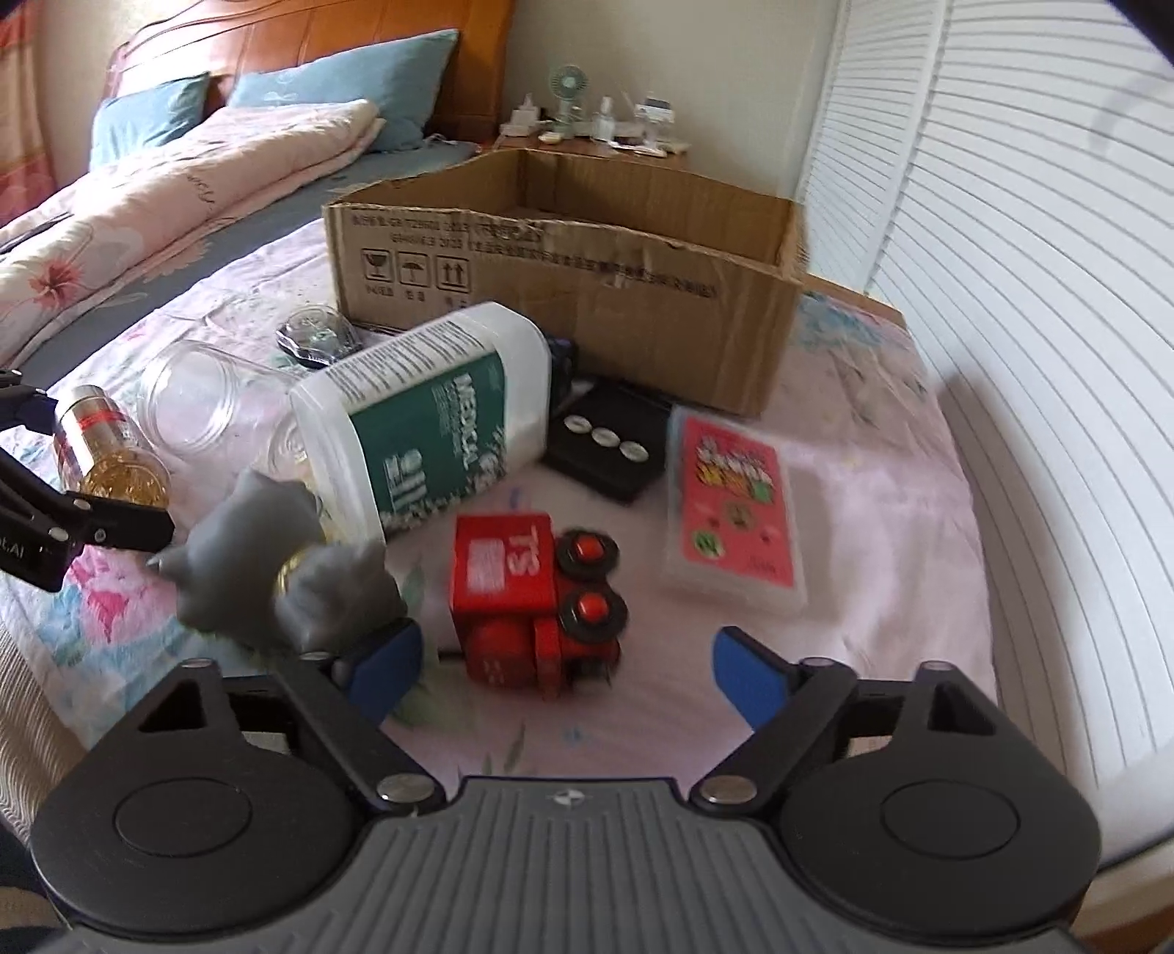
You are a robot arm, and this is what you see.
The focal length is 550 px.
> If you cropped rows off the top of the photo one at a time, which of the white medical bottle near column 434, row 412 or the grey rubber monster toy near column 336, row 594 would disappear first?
The white medical bottle.
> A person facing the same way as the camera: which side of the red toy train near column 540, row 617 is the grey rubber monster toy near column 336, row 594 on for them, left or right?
Left.
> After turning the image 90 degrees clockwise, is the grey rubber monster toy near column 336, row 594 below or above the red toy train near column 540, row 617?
Above.
